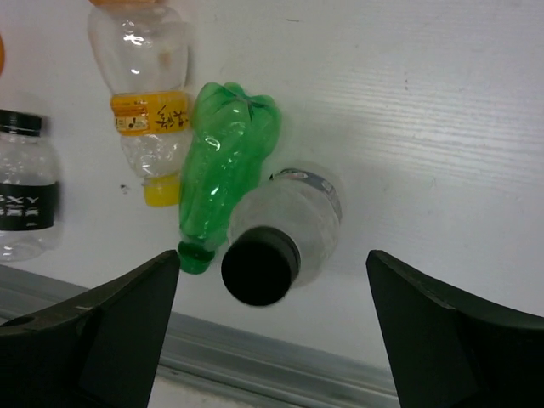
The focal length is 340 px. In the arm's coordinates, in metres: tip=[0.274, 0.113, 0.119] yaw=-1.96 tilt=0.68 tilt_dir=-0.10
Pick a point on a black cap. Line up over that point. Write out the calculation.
Black cap: pixel (261, 263)
Spot straight below the gripper: (271, 258)
Error right in the picture ≈ 0.001 m
Error up in the picture ≈ 0.006 m
Picture right, in the arm's axes = (cos(yaw), sin(yaw)) = (cos(-1.96), sin(-1.96)) = (-0.379, -0.925)
Picture up, in the arm's axes = (-sin(yaw), cos(yaw)) = (0.925, -0.379)
Move = error right * picture right + error up * picture up = 0.001 * (-0.379, -0.925) + 0.006 * (0.925, -0.379) = (0.005, -0.003) m
Goal = tip + move = (0.274, 0.113) + (0.005, -0.003) = (0.279, 0.110) m
Length of the move = sqrt(0.005^2 + (-0.003)^2) = 0.006 m
Already lined up (within 0.02 m)? 0.006 < 0.02, so yes
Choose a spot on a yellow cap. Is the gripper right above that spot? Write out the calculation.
Yellow cap: pixel (161, 190)
Spot straight below the gripper: (271, 258)
Error right in the picture ≈ -0.113 m
Error up in the picture ≈ 0.013 m
Picture right, in the arm's axes = (cos(yaw), sin(yaw)) = (cos(-1.96), sin(-1.96)) = (-0.379, -0.925)
Picture up, in the arm's axes = (-sin(yaw), cos(yaw)) = (0.925, -0.379)
Move = error right * picture right + error up * picture up = -0.113 * (-0.379, -0.925) + 0.013 * (0.925, -0.379) = (0.055, 0.100) m
Goal = tip + move = (0.274, 0.113) + (0.055, 0.100) = (0.329, 0.213) m
Length of the move = sqrt(0.055^2 + 0.100^2) = 0.114 m
Lined up (within 0.02 m)? 0.114 >= 0.02, so no
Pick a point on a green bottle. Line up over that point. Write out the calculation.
Green bottle: pixel (236, 125)
Spot straight below the gripper: (271, 258)
Error right in the picture ≈ -0.040 m
Error up in the picture ≈ 0.061 m
Picture right, in the arm's axes = (cos(yaw), sin(yaw)) = (cos(-1.96), sin(-1.96)) = (-0.379, -0.925)
Picture up, in the arm's axes = (-sin(yaw), cos(yaw)) = (0.925, -0.379)
Move = error right * picture right + error up * picture up = -0.040 * (-0.379, -0.925) + 0.061 * (0.925, -0.379) = (0.072, 0.014) m
Goal = tip + move = (0.274, 0.113) + (0.072, 0.014) = (0.346, 0.127) m
Length of the move = sqrt(0.072^2 + 0.014^2) = 0.073 m
Already lined up (within 0.02 m)? 0.073 >= 0.02, so no
